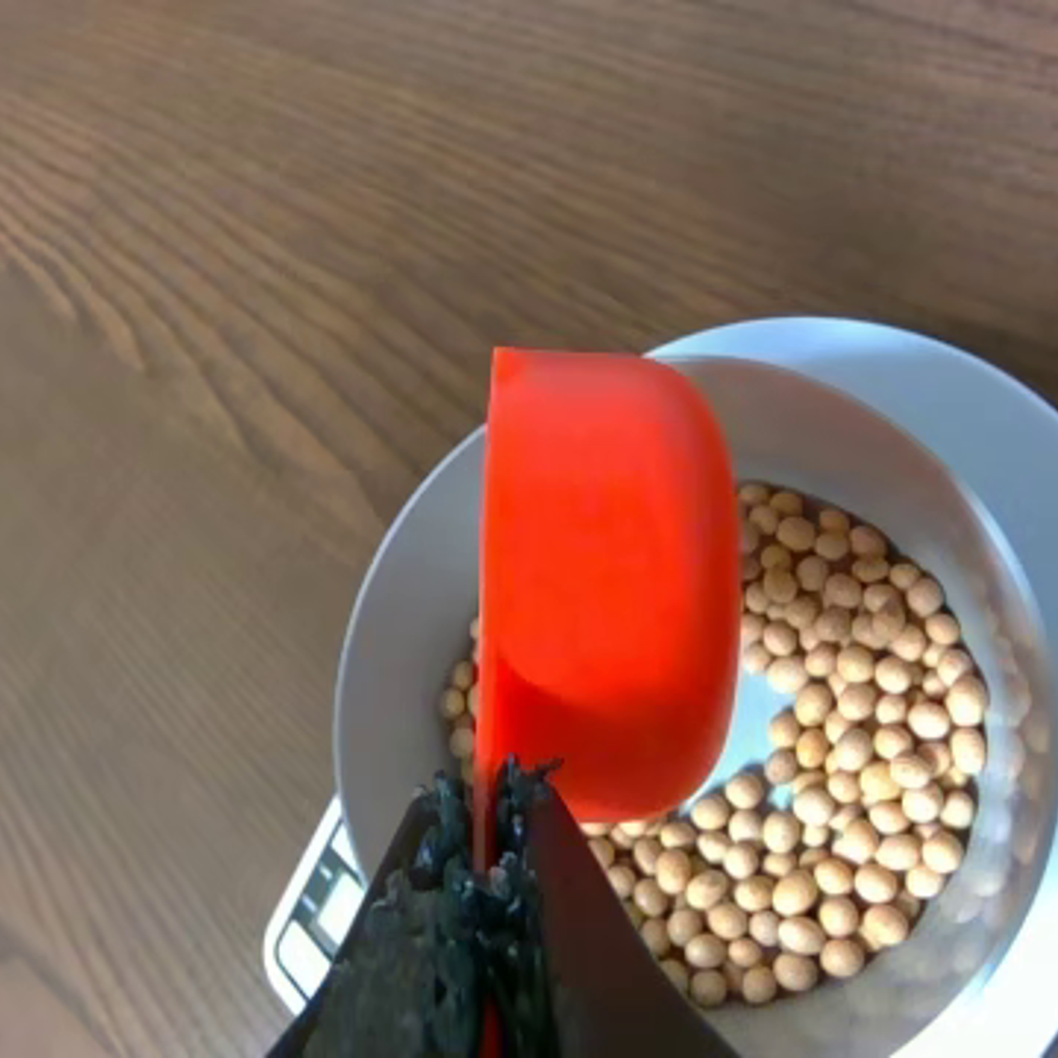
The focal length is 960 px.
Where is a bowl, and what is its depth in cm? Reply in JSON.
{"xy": [815, 445], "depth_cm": 17.0}
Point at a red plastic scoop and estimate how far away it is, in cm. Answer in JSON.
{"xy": [606, 533], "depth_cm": 10.4}
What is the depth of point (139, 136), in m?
0.42
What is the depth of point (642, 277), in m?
0.27
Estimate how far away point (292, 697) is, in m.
0.30
